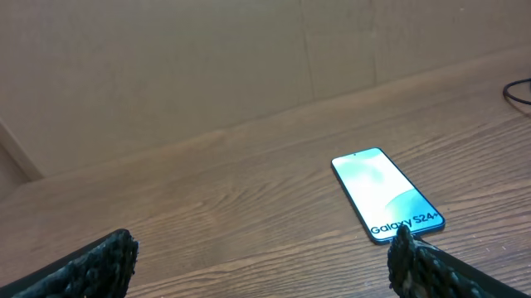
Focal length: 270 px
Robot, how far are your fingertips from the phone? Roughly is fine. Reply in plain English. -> That's about 25 centimeters.
